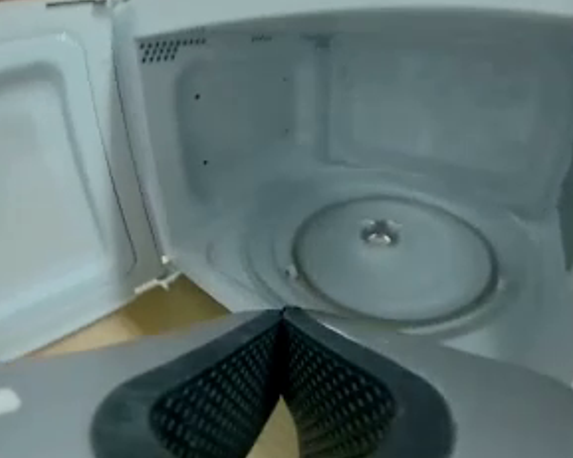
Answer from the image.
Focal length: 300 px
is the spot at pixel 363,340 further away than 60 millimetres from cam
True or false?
true

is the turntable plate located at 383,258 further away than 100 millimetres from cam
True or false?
true

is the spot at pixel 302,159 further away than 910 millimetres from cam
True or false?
false

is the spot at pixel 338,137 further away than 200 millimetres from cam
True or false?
true

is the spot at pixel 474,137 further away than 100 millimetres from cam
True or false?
true

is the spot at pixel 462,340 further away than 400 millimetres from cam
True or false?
false

